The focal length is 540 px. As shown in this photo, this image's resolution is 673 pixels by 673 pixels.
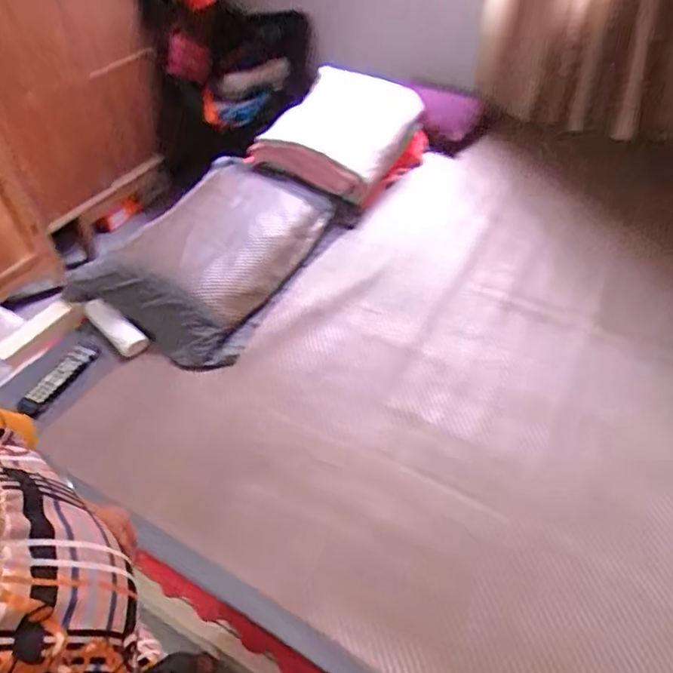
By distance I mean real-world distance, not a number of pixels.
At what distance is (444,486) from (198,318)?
1.966ft

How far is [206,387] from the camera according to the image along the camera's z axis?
1.106m

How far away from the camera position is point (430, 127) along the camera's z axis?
1525mm

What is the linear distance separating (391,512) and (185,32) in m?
1.380

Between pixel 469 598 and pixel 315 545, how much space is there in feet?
0.832

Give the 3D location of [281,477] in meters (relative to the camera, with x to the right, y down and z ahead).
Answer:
(-0.099, 0.256, 0.982)

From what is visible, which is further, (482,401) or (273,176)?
(273,176)

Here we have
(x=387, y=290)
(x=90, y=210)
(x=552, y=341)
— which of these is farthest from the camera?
(x=90, y=210)

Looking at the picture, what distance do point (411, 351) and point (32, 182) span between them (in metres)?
1.199

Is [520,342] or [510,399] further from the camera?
[520,342]

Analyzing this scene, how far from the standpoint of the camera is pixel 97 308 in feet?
3.854

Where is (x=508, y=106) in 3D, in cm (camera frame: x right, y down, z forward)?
(52.4, -70.1, 165.4)

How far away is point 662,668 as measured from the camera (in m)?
0.798

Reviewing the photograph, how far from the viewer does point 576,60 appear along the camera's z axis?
1.371m

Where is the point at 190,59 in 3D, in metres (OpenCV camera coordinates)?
(-0.407, -0.774, 1.513)

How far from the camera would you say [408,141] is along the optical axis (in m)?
1.623

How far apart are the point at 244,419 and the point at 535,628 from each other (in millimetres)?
601

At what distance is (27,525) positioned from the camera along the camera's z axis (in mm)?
222

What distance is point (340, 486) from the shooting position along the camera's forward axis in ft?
3.176

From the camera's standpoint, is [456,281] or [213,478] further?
[456,281]

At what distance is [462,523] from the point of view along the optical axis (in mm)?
916

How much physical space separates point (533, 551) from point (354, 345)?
55.6cm

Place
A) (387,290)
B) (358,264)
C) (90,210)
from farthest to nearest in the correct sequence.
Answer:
(90,210) > (358,264) > (387,290)
